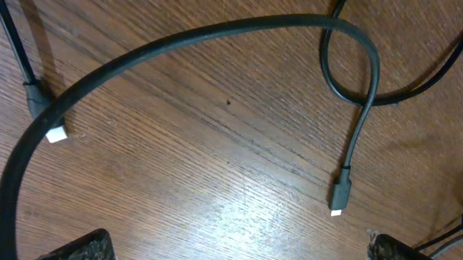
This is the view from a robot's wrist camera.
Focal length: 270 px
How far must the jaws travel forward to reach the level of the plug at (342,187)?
81 mm

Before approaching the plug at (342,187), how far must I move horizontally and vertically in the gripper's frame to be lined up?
right 64 mm / down 29 mm

